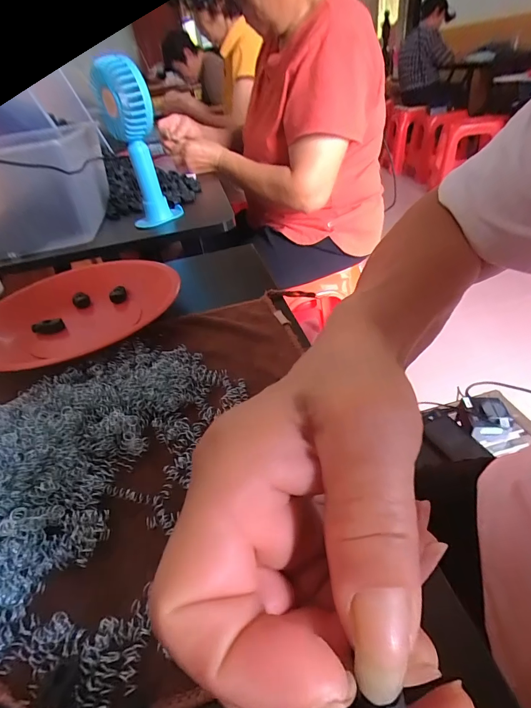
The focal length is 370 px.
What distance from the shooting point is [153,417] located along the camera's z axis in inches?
9.57

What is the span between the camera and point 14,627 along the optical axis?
0.521ft

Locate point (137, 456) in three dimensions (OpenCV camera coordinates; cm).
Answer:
(-7.8, 6.3, 22.4)

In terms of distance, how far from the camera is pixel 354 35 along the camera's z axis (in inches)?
26.84

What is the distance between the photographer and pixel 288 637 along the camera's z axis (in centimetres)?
8.2

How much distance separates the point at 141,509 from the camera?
198 millimetres

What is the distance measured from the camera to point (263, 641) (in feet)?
0.26

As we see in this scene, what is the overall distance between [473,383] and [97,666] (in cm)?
81.8

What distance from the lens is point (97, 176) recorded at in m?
0.67

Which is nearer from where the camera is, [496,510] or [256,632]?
[256,632]

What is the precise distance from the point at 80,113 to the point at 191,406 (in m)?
1.04

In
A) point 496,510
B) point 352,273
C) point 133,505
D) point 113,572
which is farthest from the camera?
point 352,273

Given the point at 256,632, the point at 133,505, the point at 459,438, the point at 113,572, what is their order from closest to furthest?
the point at 256,632 → the point at 113,572 → the point at 133,505 → the point at 459,438

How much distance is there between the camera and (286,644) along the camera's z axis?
3.15 inches

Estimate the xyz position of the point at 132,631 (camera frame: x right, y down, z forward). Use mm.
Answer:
(-55, 115, 152)

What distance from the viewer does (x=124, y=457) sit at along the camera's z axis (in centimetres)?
22.3

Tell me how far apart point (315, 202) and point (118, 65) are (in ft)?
1.37

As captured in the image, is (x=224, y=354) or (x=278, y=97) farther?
(x=278, y=97)

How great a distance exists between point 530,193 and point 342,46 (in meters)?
0.65

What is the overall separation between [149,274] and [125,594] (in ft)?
1.03

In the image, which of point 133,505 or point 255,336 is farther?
point 255,336

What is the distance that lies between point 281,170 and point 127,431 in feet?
2.31

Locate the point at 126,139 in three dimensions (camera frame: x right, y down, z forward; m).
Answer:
(-0.213, -0.328, 0.562)
